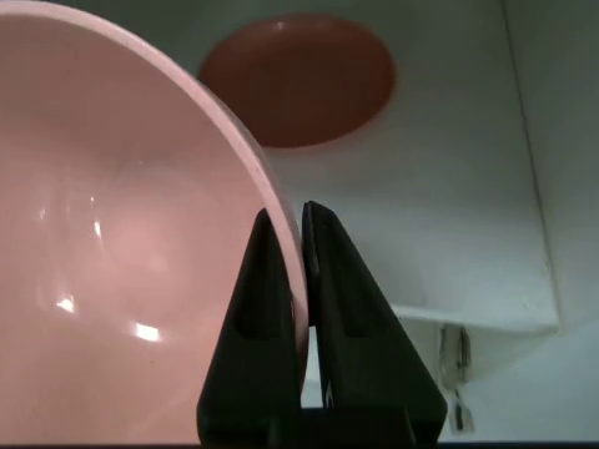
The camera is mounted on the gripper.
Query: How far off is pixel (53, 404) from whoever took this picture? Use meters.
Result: 0.140 meters
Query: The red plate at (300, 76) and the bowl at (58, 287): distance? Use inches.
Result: 10.2 inches
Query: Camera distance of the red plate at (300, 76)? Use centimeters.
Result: 34.6 centimeters
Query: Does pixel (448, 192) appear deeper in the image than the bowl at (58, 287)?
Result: yes
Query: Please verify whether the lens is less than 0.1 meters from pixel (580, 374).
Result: no
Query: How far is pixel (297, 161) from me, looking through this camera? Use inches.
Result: 12.0 inches
